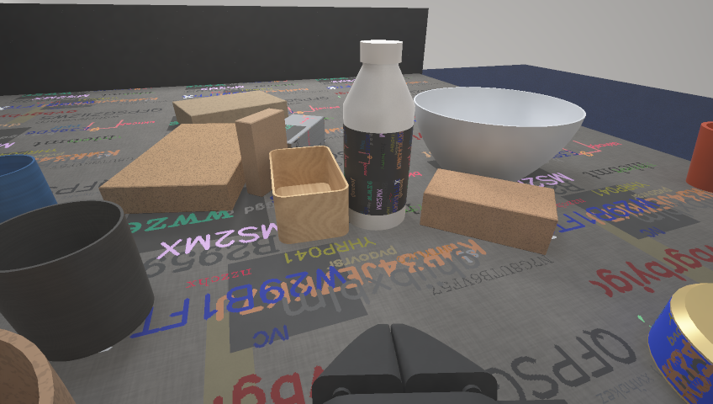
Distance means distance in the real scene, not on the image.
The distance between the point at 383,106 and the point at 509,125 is 12 centimeters.
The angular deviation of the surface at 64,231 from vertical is 1 degree.
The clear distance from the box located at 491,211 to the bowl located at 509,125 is 2 centimeters.
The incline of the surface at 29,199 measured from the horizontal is 90 degrees.
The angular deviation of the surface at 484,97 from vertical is 12 degrees.
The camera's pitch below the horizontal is 30 degrees.
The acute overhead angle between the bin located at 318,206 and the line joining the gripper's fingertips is 75 degrees.
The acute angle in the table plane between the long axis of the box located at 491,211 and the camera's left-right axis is 24 degrees.
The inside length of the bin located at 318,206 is 10 centimeters.
